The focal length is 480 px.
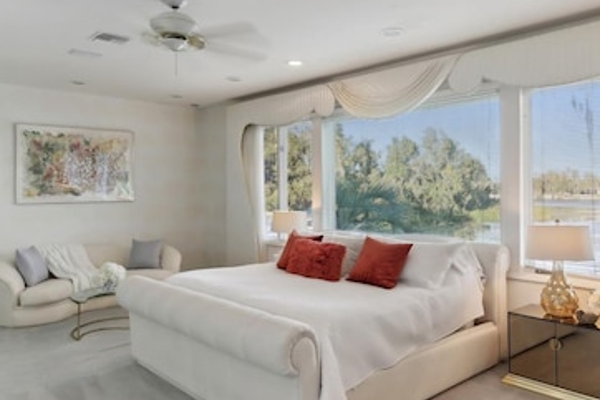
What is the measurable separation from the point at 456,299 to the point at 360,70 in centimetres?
260

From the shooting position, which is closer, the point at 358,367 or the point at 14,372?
the point at 358,367

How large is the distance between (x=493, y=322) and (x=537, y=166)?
4.28 ft

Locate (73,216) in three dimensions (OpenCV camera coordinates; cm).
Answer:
(-290, 21, 619)

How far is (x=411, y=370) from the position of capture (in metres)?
3.06

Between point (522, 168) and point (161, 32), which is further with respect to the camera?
point (522, 168)

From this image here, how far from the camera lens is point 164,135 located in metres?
7.00

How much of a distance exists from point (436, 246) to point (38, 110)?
195 inches

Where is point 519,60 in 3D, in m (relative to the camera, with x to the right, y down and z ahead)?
(1.67, -1.06, 3.65)

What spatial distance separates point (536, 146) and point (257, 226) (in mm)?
3490

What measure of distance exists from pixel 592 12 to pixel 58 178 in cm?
583

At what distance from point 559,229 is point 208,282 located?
2.56m

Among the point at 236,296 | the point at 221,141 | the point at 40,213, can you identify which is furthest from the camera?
the point at 221,141

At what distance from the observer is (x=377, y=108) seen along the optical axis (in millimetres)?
4687

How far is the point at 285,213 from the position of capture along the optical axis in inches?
216

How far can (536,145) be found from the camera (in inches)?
152

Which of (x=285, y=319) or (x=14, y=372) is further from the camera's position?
(x=14, y=372)

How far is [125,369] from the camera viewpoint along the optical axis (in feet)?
12.5

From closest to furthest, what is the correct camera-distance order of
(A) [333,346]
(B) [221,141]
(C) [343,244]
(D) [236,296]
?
(A) [333,346], (D) [236,296], (C) [343,244], (B) [221,141]

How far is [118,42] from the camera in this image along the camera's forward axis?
13.1 feet

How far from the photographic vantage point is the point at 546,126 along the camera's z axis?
3.82 metres

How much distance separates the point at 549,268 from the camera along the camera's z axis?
12.6ft

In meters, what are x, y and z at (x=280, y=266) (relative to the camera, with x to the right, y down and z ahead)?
(-0.17, 0.62, 4.50)
